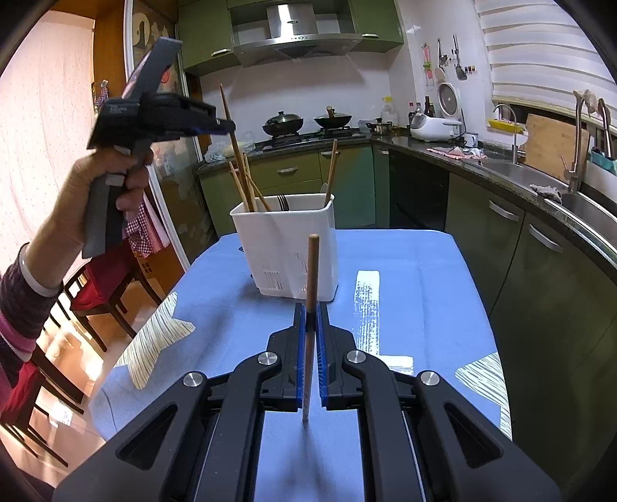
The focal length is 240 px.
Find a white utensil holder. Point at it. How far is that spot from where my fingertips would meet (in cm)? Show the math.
Where the fingertips would meet: at (308, 320), depth ≈ 12.9 cm
White utensil holder: at (292, 239), depth ≈ 31.9 cm
Forward = object depth − fingertip depth = 31.9 − 12.9 = 19.0 cm
Right of the fingertips ≈ -2.0 cm
Down from the fingertips ≈ -5.7 cm
Distance = √(forward² + right² + down²) = √(19.0² + (-2.0)² + (-5.7)²) = 19.9 cm
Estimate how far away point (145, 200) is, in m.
1.013
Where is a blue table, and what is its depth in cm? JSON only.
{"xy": [405, 263], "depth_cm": 42.5}
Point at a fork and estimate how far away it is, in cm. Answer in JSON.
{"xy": [282, 201], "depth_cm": 34.6}
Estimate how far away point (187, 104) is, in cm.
16.4
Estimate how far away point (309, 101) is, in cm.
179.4
